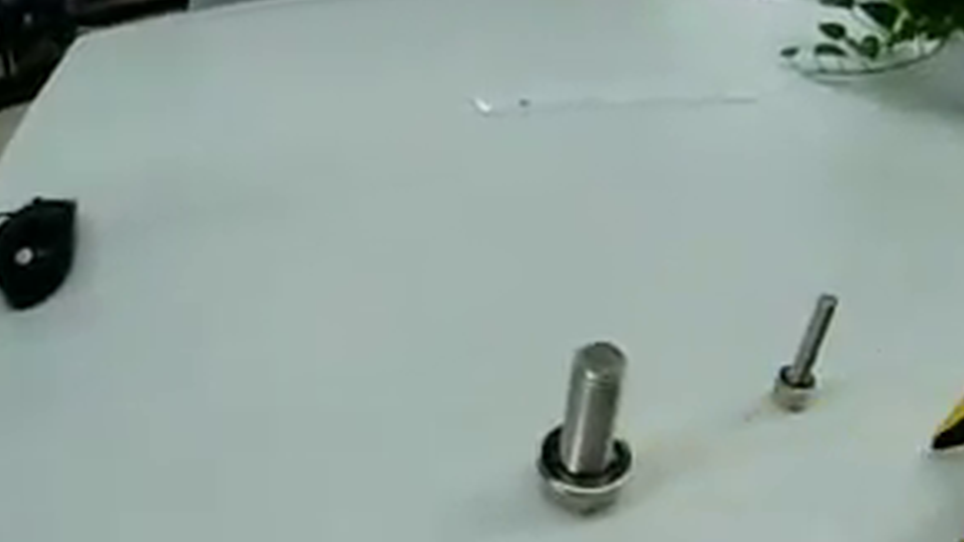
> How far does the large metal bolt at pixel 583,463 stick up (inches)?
2.4
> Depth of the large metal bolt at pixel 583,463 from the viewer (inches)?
10.7
